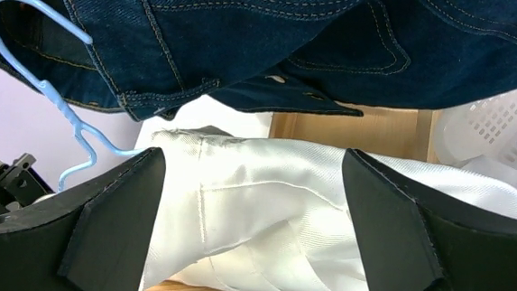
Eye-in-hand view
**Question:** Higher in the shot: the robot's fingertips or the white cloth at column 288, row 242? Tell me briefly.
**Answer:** The robot's fingertips are higher in the shot.

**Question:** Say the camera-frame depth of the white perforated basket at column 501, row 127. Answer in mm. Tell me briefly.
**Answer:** About 397 mm.

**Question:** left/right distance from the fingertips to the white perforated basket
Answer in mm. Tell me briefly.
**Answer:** That's 283 mm to the right.

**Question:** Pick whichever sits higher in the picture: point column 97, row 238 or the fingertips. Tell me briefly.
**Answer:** In the picture, the fingertips appear higher than point column 97, row 238.

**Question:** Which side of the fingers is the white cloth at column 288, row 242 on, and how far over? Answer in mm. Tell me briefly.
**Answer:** 24 mm to the right.

